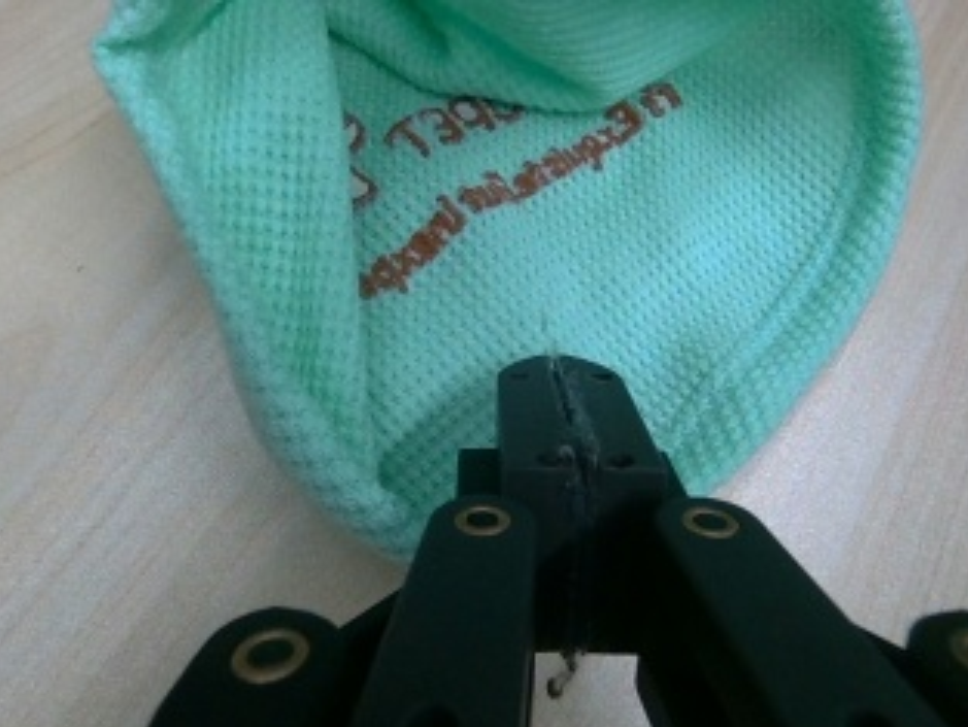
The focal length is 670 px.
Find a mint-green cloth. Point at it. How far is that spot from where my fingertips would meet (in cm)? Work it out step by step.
Where the fingertips would meet: pixel (555, 409), depth ≈ 11.2 cm
Mint-green cloth: pixel (487, 180), depth ≈ 10.4 cm
Forward = object depth - fingertip depth = 10.4 - 11.2 = -0.8 cm
Right of the fingertips ≈ -1.1 cm
Down from the fingertips ≈ -3.6 cm
Distance = √(forward² + right² + down²) = √((-0.8)² + (-1.1)² + (-3.6)²) = 3.8 cm
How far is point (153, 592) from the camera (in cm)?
9.8
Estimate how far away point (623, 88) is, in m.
0.11
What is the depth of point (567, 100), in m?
0.11
